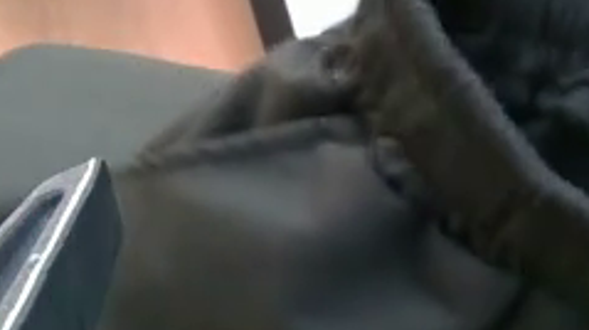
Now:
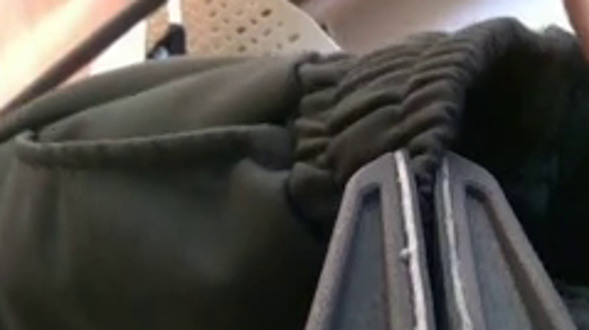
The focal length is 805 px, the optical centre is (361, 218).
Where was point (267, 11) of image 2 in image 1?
out of view
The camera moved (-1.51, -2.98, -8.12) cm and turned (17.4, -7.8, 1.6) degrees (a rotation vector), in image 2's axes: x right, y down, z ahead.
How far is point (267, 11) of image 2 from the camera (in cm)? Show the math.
Same point in image 1: out of view, so can't triangulate
Estimated depth ≈ 135.8 cm
